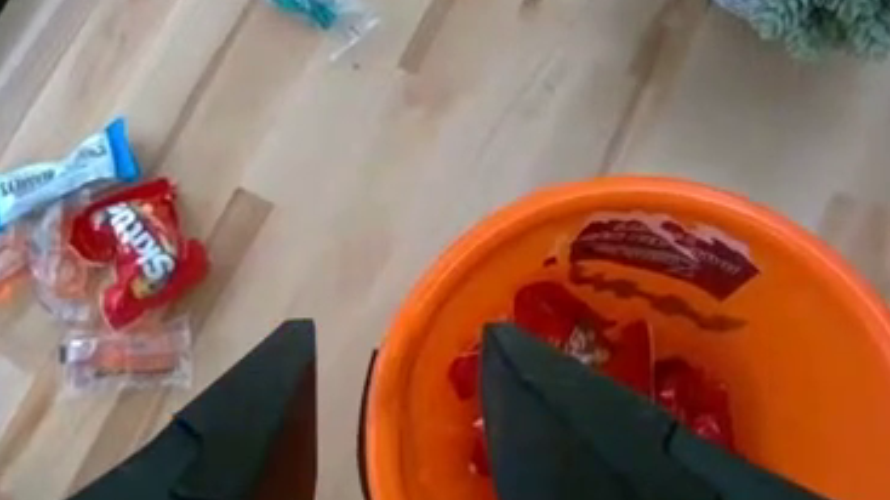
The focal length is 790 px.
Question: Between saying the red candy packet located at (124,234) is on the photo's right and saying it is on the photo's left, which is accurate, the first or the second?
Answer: the second

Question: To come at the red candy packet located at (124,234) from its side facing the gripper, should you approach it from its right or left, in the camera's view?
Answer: right

